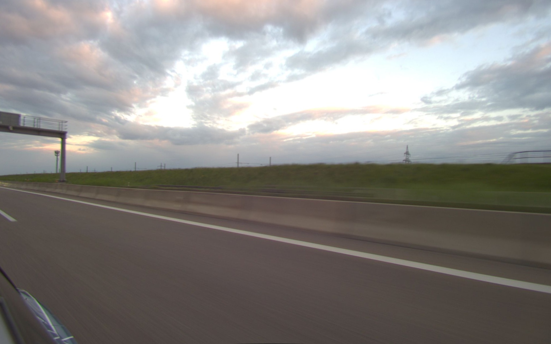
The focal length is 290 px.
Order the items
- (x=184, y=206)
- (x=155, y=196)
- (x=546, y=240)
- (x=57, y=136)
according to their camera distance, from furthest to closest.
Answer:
(x=57, y=136) → (x=155, y=196) → (x=184, y=206) → (x=546, y=240)

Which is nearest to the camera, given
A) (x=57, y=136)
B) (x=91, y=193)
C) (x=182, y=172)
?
(x=91, y=193)

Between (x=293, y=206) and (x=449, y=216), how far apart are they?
374 cm

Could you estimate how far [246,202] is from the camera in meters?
9.24

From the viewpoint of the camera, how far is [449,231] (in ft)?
17.8

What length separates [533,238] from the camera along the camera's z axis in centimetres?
468

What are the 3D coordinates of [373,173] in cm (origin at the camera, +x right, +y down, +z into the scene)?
(1096, 30, 3075)

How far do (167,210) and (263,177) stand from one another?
29065 mm

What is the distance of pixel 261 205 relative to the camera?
8776 mm

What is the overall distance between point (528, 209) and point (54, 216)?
14.1 m

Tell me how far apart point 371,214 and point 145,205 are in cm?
1075

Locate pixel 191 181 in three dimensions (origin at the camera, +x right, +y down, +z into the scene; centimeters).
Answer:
(-1432, 184, 5119)

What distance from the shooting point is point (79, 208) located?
45.9ft

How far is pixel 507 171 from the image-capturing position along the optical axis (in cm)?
2343

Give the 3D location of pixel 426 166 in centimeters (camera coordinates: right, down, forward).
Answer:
(1531, -39, 2834)

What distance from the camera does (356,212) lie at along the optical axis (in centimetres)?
673

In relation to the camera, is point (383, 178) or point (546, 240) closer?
point (546, 240)

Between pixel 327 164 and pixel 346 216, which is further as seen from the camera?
pixel 327 164

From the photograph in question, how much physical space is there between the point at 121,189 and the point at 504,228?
757 inches

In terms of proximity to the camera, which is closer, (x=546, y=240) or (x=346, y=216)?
(x=546, y=240)

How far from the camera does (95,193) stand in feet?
61.2

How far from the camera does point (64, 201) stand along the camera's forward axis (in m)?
17.6

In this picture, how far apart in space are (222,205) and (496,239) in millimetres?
7516
